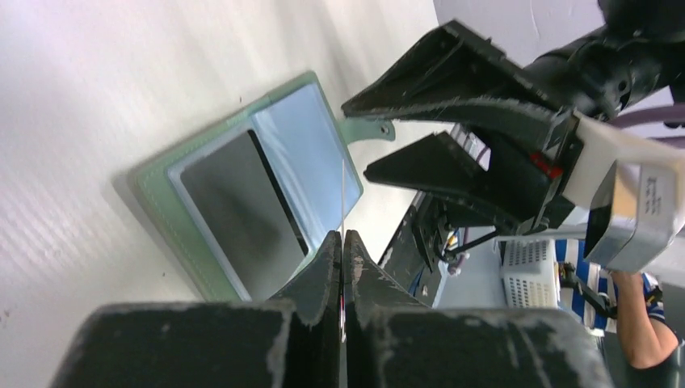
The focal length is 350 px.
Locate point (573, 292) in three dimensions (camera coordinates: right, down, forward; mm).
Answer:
(863, 371, 1320)

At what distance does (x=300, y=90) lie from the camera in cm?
23.3

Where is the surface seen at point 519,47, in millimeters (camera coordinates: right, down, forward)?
(296, -255, 597)

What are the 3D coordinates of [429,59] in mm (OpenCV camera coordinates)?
(52, -87, 223)

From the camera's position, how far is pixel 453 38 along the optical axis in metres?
0.211

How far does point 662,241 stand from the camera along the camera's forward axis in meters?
0.149

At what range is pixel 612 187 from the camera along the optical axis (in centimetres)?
16.7

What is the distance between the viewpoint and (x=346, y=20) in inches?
12.12

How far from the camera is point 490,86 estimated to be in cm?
19.6

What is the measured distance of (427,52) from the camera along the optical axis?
22.1cm

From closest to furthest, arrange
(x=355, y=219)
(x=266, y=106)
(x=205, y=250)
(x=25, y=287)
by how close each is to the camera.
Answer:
(x=25, y=287)
(x=205, y=250)
(x=266, y=106)
(x=355, y=219)

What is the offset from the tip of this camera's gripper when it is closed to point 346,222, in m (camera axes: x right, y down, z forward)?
(0.000, 0.003, 0.124)

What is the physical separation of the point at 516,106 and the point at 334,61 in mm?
159

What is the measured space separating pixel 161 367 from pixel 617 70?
0.264 metres

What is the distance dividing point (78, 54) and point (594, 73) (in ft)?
0.847

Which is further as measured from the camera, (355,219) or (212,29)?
(355,219)

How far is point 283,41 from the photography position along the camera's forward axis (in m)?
0.231

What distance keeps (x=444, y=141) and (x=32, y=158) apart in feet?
0.804

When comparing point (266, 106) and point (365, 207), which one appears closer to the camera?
point (266, 106)

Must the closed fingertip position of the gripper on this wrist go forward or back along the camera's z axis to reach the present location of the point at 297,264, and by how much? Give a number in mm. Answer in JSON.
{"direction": "forward", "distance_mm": 62}

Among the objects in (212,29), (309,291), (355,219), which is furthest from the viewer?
(355,219)

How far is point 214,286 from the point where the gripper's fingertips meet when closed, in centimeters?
6.8

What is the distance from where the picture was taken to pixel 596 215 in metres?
0.183

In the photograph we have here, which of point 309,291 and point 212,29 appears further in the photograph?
point 212,29

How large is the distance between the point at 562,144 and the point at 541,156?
0.017 metres

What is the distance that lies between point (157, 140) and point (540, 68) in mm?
218

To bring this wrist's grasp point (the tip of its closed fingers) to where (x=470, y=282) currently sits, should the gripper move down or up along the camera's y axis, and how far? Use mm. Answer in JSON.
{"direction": "down", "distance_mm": 124}
